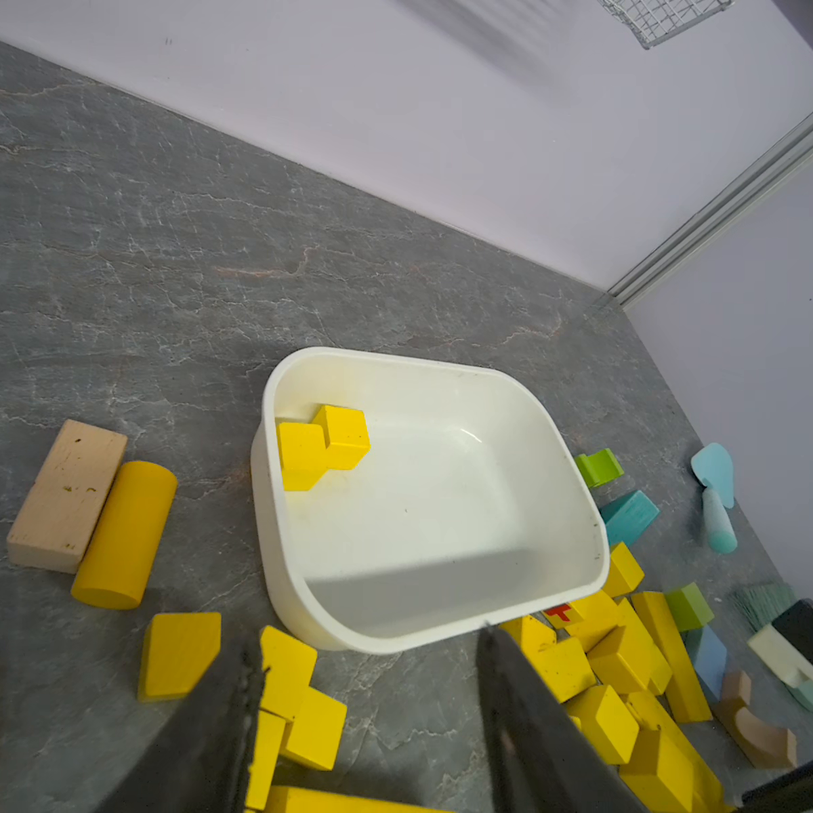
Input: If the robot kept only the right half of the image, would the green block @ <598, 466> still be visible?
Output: Yes.
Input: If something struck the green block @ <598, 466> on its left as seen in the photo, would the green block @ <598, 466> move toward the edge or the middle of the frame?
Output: The edge.
